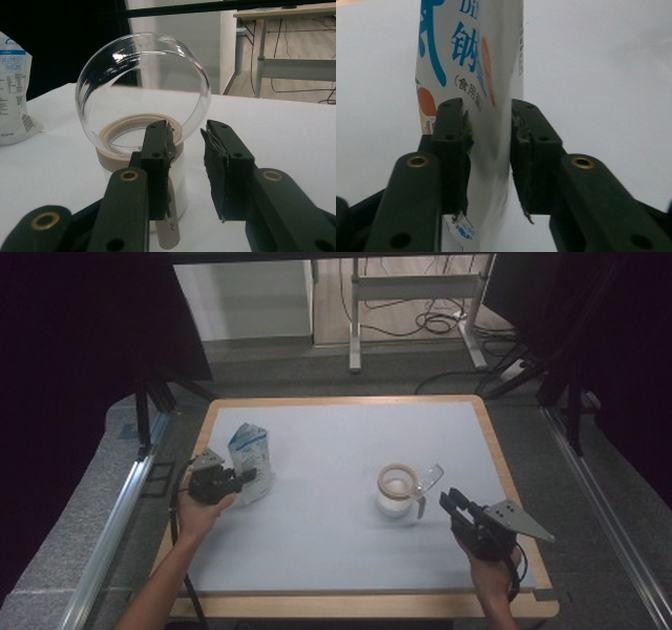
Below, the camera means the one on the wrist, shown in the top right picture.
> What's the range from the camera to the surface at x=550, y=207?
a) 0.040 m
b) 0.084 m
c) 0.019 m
b
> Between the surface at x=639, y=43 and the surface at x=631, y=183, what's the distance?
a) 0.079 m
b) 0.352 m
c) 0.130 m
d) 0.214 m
d
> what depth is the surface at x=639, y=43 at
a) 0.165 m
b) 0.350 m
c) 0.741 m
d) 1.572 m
b
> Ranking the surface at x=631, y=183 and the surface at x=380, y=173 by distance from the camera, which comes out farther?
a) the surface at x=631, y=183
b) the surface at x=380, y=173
a
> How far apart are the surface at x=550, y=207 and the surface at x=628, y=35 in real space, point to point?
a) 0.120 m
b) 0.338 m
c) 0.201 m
b
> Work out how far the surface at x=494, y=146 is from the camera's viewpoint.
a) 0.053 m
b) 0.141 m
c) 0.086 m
c
